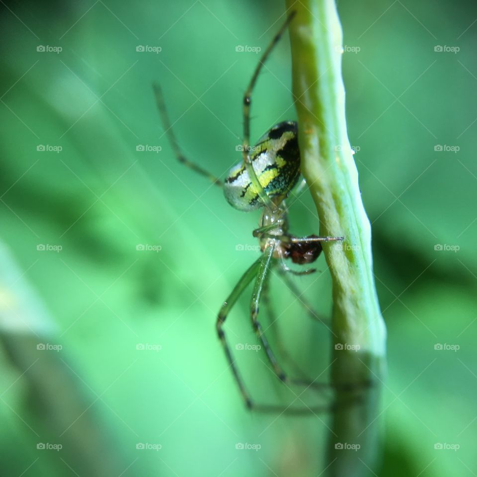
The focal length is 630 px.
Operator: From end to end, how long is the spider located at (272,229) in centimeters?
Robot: 1.7 cm.
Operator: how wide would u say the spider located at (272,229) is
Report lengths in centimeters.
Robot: 0.8 cm.
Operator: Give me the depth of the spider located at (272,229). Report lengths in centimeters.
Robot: 2.9 cm.
